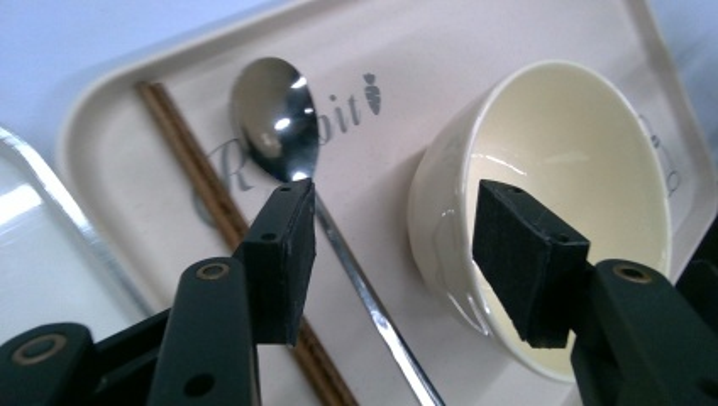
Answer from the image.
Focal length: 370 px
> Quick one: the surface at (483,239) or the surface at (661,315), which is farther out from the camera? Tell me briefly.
The surface at (483,239) sits farther back.
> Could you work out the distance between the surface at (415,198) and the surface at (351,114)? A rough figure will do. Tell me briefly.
5 cm
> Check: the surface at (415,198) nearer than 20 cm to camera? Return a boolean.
True
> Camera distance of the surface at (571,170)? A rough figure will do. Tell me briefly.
18 cm or so.
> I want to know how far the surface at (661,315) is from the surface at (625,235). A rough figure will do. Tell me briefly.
I'd say 14 cm.
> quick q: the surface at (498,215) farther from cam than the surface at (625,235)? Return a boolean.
False
